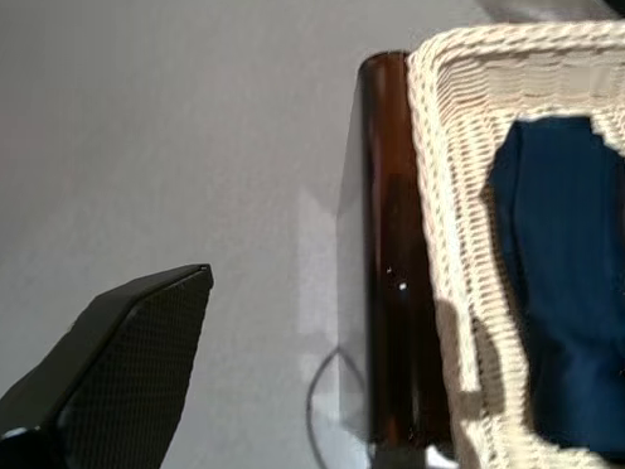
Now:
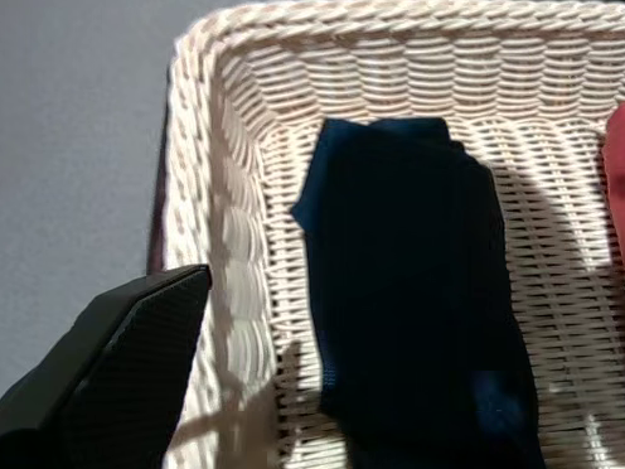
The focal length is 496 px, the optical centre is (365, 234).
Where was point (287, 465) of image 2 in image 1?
[480, 350]
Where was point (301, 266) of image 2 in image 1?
[480, 218]
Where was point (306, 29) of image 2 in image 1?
[497, 48]
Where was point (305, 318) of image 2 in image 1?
[486, 254]
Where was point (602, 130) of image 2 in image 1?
out of view
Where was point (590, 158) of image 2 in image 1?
out of view
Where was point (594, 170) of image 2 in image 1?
out of view
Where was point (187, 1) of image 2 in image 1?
out of view
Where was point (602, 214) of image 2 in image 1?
out of view
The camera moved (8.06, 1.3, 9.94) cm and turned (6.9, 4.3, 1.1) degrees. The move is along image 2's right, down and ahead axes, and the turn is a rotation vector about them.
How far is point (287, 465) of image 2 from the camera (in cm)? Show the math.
Match in image 1: (480, 350)
Lens distortion: small
With the camera's turn undone = (480, 350) rotated by (-6.9, -4.3, -1.1) degrees = (448, 411)
Parallax in x = 448 - 287 = 161 px
Pixels from centre = 448 - 365 = 83 px
Depth = (focal length * move right - pixels from centre * move ahead) / parallax = (496 * 8.06 - 83 * 9.94) / 161 = (3997.76 - 825.02) / 161 = 3172.74 / 161 = 19.7 cm
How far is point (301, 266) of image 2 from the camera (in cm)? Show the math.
Match in image 1: (480, 218)
Lens distortion: small
With the camera's turn undone = (480, 218) rotated by (-6.9, -4.3, -1.1) degrees = (442, 276)
Parallax in x = 442 - 301 = 141 px
Pixels from centre = 442 - 365 = 77 px
Depth = (focal length * move right - pixels from centre * move ahead) / parallax = (496 * 8.06 - 77 * 9.94) / 141 = (3997.76 - 765.38) / 141 = 3232.38 / 141 = 22.9 cm
